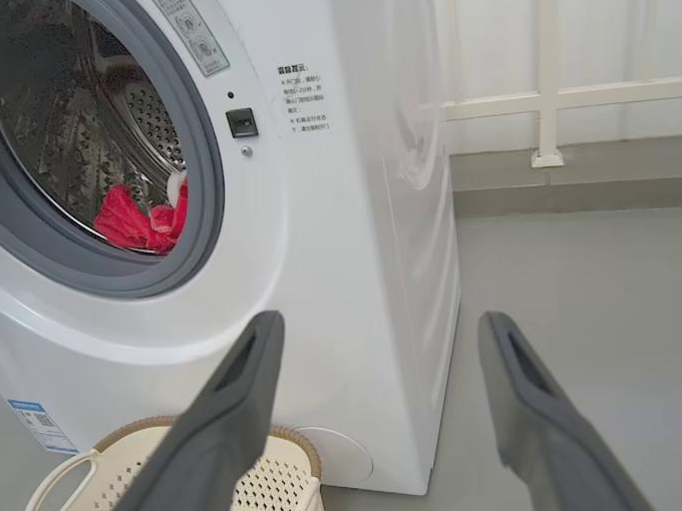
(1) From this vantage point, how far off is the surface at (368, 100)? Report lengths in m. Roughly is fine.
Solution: About 0.36 meters.
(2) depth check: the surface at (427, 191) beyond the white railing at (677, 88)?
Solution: No.
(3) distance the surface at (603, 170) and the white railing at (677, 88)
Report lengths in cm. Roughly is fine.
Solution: About 21 centimeters.
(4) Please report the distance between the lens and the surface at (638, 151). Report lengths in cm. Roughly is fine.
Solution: About 106 centimeters.
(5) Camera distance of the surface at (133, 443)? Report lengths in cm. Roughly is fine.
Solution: About 58 centimeters.
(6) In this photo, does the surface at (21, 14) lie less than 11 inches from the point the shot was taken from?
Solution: No.
